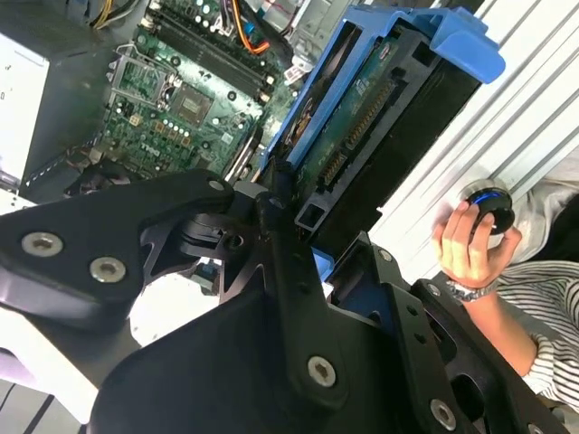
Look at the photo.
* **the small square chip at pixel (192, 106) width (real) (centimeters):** 4.1
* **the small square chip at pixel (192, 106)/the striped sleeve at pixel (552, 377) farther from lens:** striped sleeve
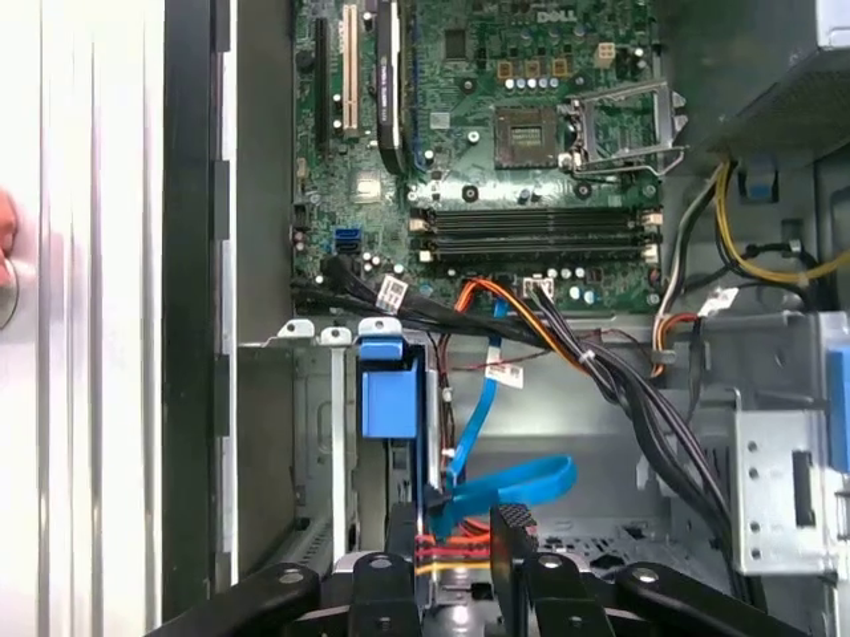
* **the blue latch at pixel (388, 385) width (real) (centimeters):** 2.3
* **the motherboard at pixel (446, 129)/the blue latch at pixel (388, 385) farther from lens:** motherboard
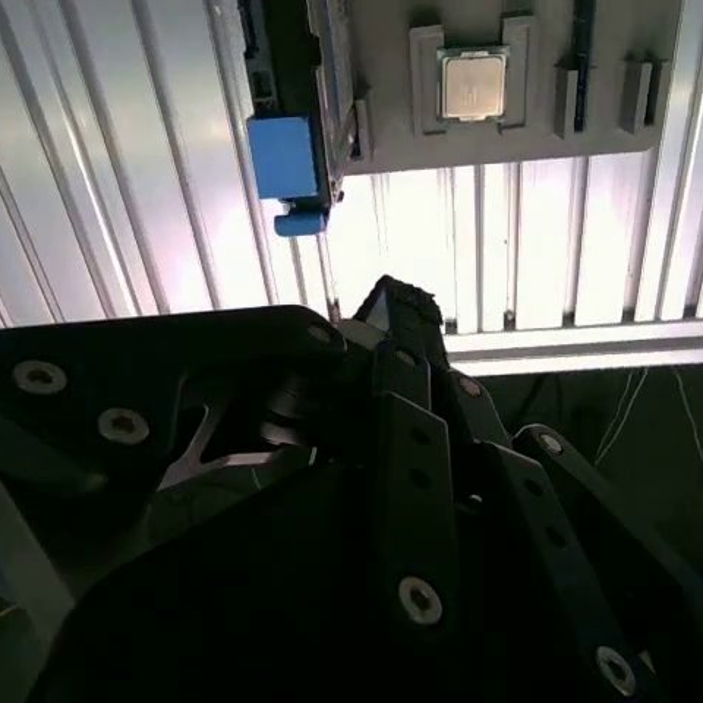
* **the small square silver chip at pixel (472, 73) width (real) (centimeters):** 3.2
